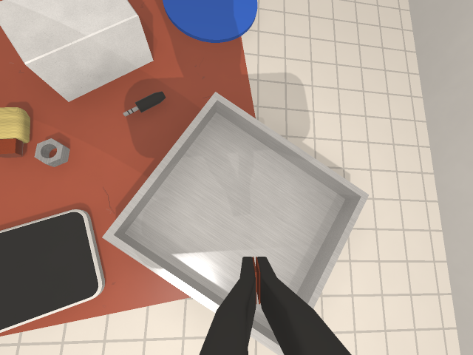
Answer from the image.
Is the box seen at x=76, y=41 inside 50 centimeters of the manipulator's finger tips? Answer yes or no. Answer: yes
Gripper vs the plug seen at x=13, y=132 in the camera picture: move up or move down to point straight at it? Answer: up
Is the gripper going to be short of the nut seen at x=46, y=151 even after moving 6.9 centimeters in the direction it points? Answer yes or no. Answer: no
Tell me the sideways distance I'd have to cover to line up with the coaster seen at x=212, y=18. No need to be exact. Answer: 4 centimeters left
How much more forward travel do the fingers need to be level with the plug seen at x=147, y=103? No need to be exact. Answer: about 6 centimeters
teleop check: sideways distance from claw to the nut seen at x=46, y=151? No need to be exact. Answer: 17 centimeters left
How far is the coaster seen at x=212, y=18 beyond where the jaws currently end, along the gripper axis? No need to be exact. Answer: about 9 centimeters
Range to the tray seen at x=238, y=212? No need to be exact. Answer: about 20 centimeters
